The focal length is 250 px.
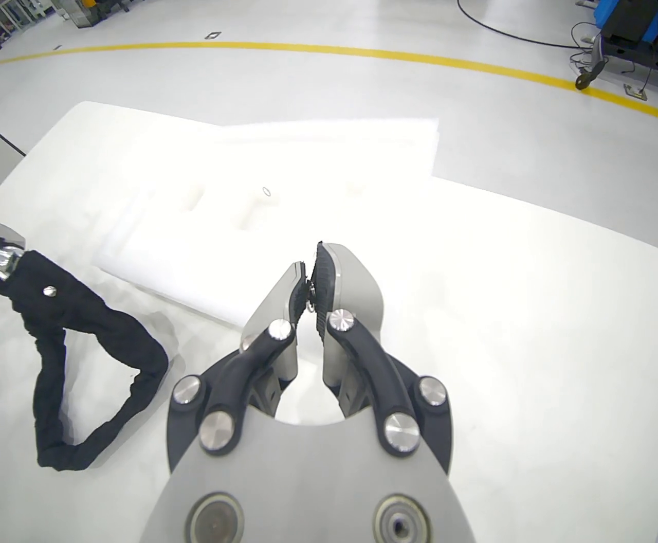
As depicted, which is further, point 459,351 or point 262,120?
point 262,120

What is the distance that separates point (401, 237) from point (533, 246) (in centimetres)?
13.8

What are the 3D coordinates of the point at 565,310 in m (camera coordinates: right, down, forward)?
(0.223, 0.041, 0.201)

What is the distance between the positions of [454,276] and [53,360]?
0.413 m

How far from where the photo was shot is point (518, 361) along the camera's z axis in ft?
0.639

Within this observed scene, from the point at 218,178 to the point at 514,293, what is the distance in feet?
1.082

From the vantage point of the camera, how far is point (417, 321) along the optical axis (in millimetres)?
221

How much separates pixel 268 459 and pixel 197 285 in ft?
0.687

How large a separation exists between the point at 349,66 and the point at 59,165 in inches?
64.29

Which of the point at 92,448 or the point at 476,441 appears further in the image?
the point at 92,448

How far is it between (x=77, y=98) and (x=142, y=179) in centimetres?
262.6

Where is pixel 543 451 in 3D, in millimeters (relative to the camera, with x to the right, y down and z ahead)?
(175, 143, 168)

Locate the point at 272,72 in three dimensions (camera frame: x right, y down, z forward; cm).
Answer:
(-28.7, -126.8, 157.1)

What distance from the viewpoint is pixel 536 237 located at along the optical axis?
0.753 ft

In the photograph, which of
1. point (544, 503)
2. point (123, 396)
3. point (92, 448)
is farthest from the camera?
point (123, 396)

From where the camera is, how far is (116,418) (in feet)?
0.697

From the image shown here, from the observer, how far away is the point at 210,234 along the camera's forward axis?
0.257m

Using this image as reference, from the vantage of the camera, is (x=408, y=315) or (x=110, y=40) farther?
(x=110, y=40)

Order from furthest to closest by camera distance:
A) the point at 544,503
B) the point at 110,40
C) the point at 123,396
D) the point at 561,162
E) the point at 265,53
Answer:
the point at 110,40, the point at 265,53, the point at 561,162, the point at 123,396, the point at 544,503

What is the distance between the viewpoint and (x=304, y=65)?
1.551m

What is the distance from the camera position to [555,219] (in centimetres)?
23.3

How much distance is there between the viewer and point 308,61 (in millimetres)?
1562

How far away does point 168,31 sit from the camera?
2.178m
